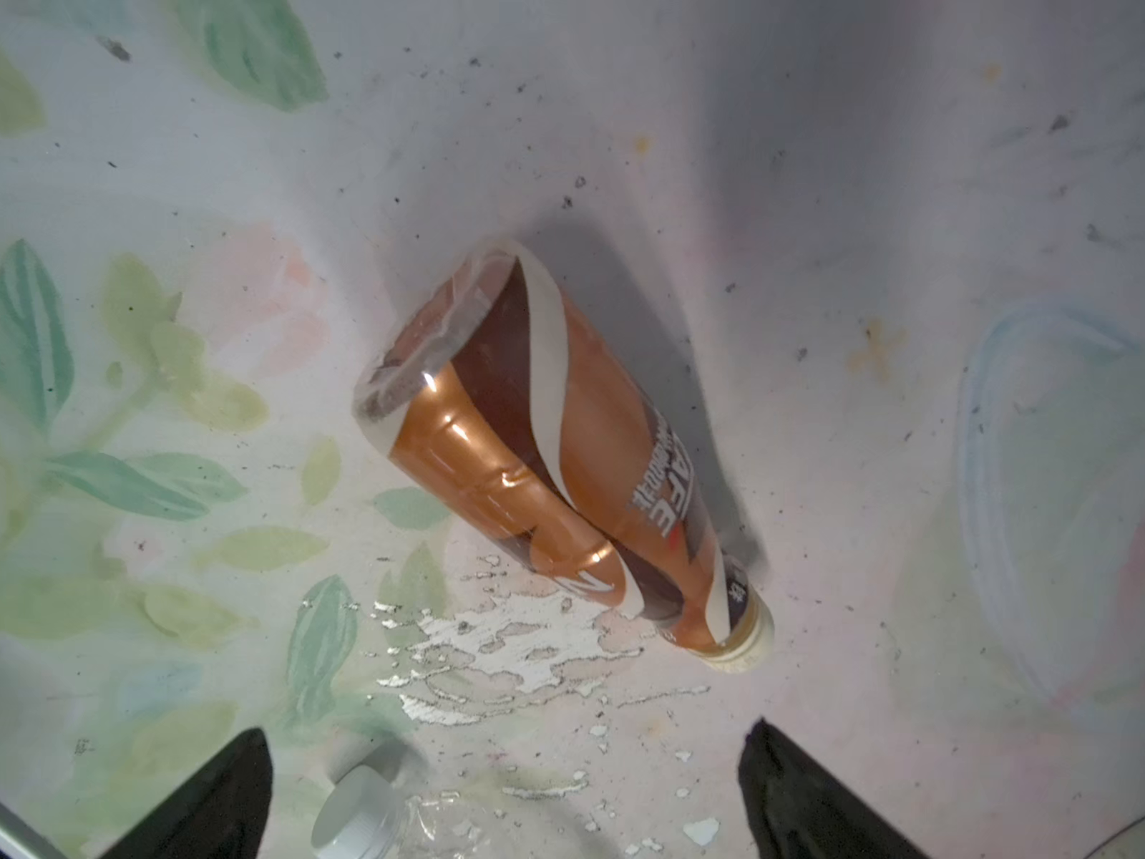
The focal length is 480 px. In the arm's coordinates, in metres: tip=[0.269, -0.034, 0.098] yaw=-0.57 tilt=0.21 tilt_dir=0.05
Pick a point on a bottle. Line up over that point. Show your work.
Bottle: at (500, 404)
Spot straight below the gripper: (466, 524)
Gap right in the picture: about 0.003 m
Gap up in the picture: about 0.057 m
Picture right, in the arm's axes = (cos(yaw), sin(yaw)) = (cos(-0.57), sin(-0.57)) = (0.842, -0.540)
Picture up, in the arm's axes = (-sin(yaw), cos(yaw)) = (0.540, 0.842)
Move = gap right * picture right + gap up * picture up = 0.003 * (0.842, -0.540) + 0.057 * (0.540, 0.842) = (0.033, 0.046) m
New position = tip + move = (0.269, -0.034) + (0.033, 0.046) = (0.302, 0.012) m
Length of the move = sqrt(0.033^2 + 0.046^2) = 0.057 m
Lined up already (within 0.02 m)? 0.057 >= 0.02, so no
